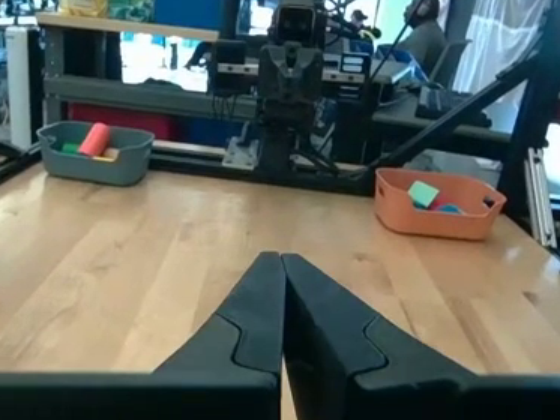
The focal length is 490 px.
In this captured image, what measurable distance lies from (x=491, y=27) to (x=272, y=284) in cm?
442.5

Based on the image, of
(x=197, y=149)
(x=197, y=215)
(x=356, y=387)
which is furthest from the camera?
(x=197, y=149)

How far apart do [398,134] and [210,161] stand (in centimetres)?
49.3

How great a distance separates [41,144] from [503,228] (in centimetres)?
66.1

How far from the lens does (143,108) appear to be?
2307 millimetres

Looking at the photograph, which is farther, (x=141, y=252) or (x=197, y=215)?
(x=197, y=215)

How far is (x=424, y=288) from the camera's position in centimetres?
51.6

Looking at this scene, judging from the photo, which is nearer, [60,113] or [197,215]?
[197,215]

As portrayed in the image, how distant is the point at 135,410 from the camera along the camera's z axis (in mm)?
35

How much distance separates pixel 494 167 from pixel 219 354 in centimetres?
111.9

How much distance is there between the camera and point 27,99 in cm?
239.3

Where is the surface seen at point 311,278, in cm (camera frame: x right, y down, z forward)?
(0.6, 1.3, 9.2)

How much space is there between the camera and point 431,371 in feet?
0.198

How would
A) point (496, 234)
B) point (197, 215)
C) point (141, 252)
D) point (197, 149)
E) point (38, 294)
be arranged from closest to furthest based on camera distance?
point (38, 294), point (141, 252), point (197, 215), point (496, 234), point (197, 149)

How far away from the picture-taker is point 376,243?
23.84 inches

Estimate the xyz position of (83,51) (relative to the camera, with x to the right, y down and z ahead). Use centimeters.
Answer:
(-101.7, -81.8, 240.3)

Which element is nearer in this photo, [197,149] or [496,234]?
[496,234]

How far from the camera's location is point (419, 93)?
1336 mm

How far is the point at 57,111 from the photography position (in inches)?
92.51

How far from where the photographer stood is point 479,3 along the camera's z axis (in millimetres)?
4138

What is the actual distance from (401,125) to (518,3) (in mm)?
3294

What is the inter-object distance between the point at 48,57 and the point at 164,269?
88.60 inches

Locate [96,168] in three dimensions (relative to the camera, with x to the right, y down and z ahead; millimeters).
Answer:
(-252, -57, 647)
